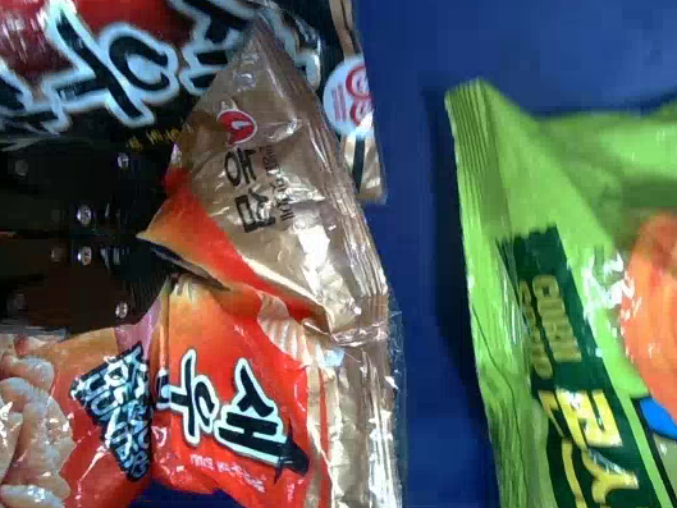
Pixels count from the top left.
point x=312, y=412 distance to camera ... 118 mm.
point x=278, y=341 to point x=44, y=457 straight line ... 74 mm.
point x=83, y=467 distance to camera ... 138 mm.
